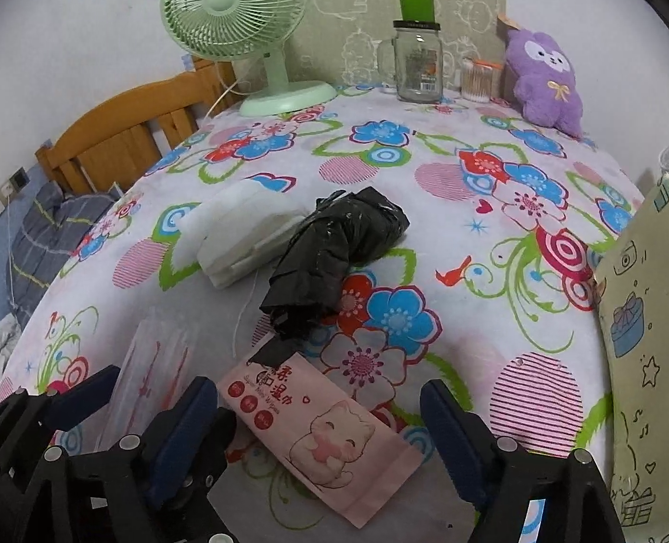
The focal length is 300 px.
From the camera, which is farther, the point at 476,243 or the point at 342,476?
the point at 476,243

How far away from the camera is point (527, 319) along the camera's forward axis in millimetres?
139

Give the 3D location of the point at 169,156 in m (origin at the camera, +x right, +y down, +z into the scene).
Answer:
(-0.244, -0.181, 0.376)

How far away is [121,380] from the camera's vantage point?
0.368 feet

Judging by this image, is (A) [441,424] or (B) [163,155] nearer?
(A) [441,424]

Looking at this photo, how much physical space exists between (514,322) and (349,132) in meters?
0.277

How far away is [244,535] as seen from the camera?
0.269 feet

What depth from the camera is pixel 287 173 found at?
0.878ft

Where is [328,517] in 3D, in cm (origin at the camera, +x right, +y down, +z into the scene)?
(-0.1, 9.6, 8.8)

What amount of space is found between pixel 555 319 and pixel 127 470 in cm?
20.3

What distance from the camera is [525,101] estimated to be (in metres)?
0.355

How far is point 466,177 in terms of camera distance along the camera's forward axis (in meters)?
0.237

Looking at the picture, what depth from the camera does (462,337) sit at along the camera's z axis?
0.138 metres

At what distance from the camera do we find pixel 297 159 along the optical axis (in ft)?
0.942

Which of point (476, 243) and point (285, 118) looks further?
point (285, 118)

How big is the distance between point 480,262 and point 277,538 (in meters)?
0.183

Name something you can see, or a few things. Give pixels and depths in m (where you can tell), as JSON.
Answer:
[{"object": "cotton-swab box", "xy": [477, 82], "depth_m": 0.398}, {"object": "purple plush toy", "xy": [545, 84]}, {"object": "yellow cartoon-print bag", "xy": [658, 358]}, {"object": "cartoon cat", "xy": [321, 426], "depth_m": 0.107}]

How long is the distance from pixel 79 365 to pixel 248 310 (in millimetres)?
140
